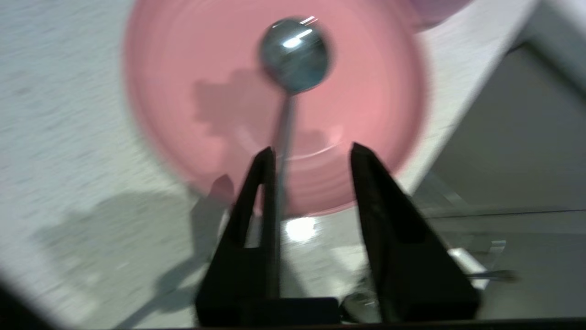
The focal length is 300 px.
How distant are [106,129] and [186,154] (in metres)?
0.053

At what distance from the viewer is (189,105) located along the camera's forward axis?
0.631ft

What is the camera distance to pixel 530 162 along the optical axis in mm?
470

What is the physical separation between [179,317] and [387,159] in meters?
0.163

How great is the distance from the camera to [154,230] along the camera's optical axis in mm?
179

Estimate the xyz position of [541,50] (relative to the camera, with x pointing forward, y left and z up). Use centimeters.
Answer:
(34.4, -28.9, 13.8)

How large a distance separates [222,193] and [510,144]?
1.609ft

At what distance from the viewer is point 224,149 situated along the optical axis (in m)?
0.192

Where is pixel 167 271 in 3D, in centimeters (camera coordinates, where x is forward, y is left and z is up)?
(17.6, 7.5, -6.1)

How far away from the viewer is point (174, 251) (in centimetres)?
17.9

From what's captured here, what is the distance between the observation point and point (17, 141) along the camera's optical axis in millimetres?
172

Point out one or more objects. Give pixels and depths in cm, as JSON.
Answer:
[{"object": "plate", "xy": [366, 91], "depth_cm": 21.4}, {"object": "spoon", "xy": [294, 55], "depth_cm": 20.5}]

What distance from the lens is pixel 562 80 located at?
0.354m

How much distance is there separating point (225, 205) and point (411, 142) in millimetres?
130

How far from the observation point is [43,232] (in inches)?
6.57
